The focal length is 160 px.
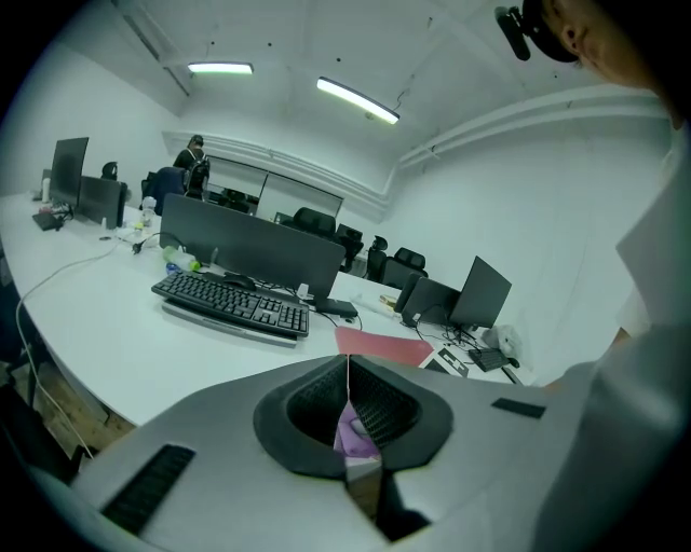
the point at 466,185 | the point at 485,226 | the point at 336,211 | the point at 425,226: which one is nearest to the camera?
the point at 485,226

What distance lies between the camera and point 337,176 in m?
2.746

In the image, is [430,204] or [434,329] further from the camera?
[430,204]

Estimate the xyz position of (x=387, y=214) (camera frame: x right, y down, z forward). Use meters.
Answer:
(0.918, -1.426, 3.564)

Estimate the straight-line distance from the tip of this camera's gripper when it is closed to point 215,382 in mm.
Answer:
296

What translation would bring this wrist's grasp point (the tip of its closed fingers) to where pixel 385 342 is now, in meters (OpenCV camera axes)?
(0.134, 0.191, 0.453)

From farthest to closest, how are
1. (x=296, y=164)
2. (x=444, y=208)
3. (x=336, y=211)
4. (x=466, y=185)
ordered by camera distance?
(x=336, y=211) > (x=296, y=164) > (x=444, y=208) > (x=466, y=185)

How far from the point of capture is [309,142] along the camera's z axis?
260.2 cm

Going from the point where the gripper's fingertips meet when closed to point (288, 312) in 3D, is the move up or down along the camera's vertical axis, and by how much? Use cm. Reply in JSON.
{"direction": "down", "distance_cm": 5.1}

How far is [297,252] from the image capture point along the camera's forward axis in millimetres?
605

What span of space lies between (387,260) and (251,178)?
3.387m

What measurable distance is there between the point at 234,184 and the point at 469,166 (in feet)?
14.317

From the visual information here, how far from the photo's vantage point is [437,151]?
6.476 ft

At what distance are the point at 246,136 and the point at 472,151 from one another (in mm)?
3932

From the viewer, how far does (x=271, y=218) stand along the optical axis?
3314 millimetres

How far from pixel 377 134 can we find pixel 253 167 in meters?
2.686

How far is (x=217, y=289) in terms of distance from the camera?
39.0 centimetres

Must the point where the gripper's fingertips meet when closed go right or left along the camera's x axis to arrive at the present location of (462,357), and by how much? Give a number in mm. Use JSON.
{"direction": "right", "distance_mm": 541}

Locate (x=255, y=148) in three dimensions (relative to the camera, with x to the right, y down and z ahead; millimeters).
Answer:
(-1679, -2340, 2294)

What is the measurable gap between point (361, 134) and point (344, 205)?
1.555 m

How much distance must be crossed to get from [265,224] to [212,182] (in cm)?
398.3

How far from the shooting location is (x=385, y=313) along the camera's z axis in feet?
2.607

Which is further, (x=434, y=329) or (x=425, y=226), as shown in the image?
(x=425, y=226)

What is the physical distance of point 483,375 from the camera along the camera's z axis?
1.741 ft

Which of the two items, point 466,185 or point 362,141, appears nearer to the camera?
point 466,185

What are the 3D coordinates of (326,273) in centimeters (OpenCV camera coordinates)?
(-8.4, -1.0, 66.0)

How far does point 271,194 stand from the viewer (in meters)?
3.158
